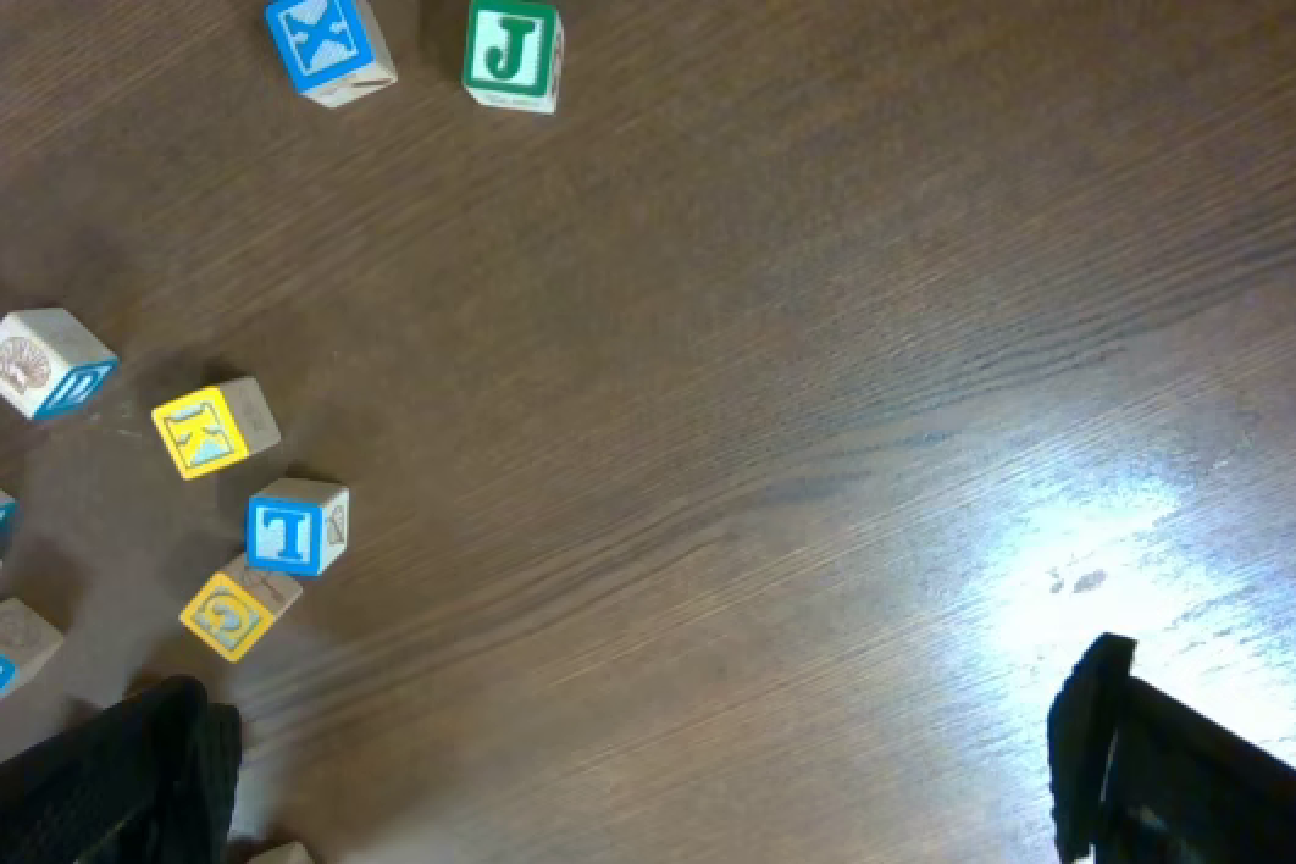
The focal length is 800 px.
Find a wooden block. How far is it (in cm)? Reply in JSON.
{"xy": [42, 362], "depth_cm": 30.4}
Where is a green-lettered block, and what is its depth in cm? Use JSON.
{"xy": [516, 50], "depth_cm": 27.5}
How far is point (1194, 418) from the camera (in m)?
0.322
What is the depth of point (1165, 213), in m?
0.306
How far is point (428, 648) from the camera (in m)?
0.357
